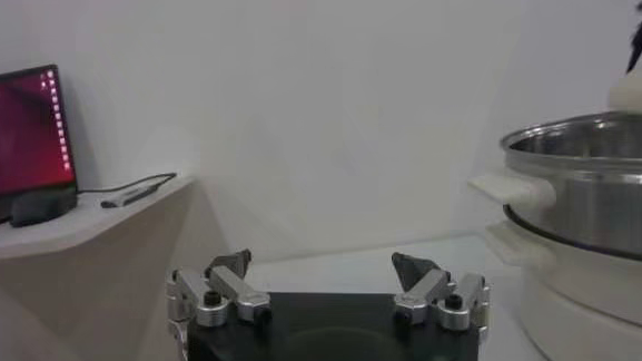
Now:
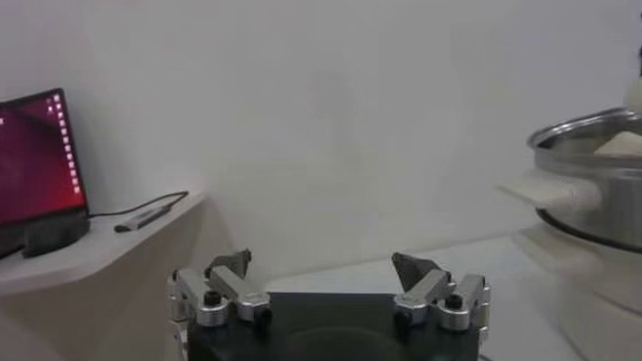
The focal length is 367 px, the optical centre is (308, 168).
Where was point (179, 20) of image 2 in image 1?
[176, 4]
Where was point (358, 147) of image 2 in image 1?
[345, 139]
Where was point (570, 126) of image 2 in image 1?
[542, 130]
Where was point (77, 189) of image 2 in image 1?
[67, 166]
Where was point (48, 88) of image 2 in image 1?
[41, 64]
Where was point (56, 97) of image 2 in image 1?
[49, 73]
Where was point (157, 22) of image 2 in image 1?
[153, 5]
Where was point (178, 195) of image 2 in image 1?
[166, 176]
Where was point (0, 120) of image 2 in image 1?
out of view
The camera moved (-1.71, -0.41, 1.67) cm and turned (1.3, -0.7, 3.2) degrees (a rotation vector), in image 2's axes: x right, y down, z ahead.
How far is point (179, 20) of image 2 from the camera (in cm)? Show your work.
In image 1: (176, 4)
Lens distortion: small
Without the rotation = (176, 4) rotated by (-1.3, 0.7, -3.2) degrees = (174, 22)
Disparity in x = 174 − 179 = -5 px, too small to triangulate
Depth ≈ 67.1 cm
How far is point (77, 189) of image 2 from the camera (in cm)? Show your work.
In image 1: (67, 166)
Lens distortion: small
Without the rotation = (67, 166) rotated by (-1.3, 0.7, -3.2) degrees = (74, 188)
Disparity in x = 74 − 77 = -3 px, too small to triangulate
Depth ≈ 72.4 cm
